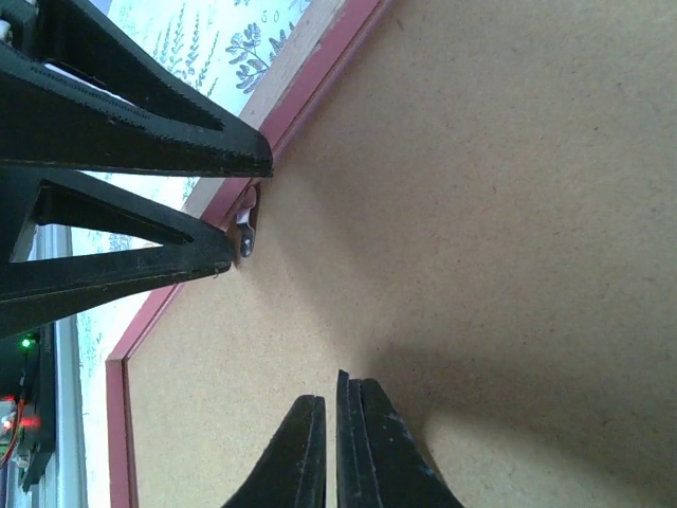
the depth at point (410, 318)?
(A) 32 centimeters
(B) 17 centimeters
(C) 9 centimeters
(C) 9 centimeters
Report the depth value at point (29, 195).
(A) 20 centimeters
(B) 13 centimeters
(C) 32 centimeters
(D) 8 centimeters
(B) 13 centimeters
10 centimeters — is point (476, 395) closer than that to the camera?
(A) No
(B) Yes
(B) Yes
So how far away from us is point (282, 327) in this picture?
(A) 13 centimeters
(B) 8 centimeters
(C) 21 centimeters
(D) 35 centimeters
(A) 13 centimeters
